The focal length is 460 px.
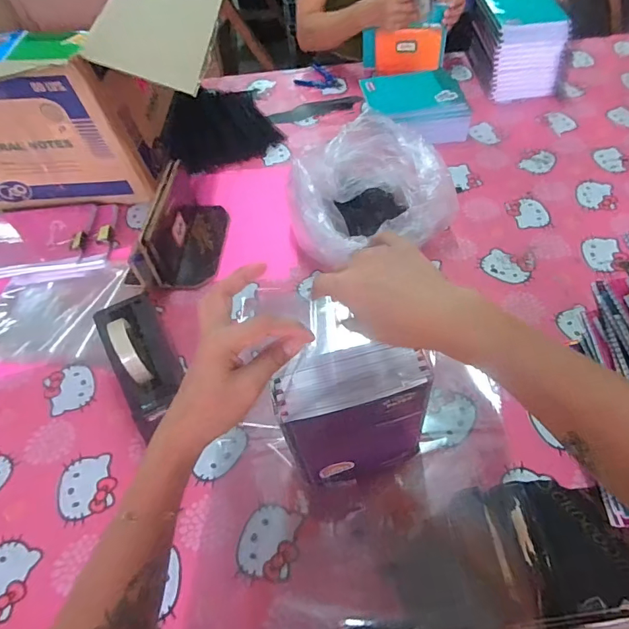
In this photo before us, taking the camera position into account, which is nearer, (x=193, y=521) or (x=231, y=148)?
(x=193, y=521)

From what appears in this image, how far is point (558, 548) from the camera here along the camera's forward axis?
1.763 ft

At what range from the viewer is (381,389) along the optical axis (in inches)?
17.88

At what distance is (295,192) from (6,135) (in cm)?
53.7

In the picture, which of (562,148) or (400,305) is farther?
(562,148)

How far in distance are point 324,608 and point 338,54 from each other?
4.850ft

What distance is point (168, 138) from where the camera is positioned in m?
1.027

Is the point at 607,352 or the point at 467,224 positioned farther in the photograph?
the point at 467,224

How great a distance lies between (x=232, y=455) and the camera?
2.121 ft

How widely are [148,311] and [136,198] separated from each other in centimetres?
39.8

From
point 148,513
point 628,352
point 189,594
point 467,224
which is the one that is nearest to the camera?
point 148,513

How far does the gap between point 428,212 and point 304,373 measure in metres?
0.407

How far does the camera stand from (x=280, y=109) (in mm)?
1125

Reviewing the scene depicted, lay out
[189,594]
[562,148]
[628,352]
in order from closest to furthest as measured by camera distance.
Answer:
1. [628,352]
2. [189,594]
3. [562,148]

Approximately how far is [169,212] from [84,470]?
415 mm

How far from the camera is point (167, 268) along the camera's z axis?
0.786m

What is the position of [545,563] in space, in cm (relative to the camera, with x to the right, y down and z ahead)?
(27.3, 29.3, 52.9)

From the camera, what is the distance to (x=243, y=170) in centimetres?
98.6

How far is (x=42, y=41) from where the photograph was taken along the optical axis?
2.895ft

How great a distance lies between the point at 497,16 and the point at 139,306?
0.966 m

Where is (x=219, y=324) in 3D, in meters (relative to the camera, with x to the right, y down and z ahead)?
(-0.079, 0.008, 0.393)

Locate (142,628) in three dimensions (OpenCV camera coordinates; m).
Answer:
(-0.127, 0.232, 0.357)

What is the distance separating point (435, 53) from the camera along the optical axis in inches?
43.42
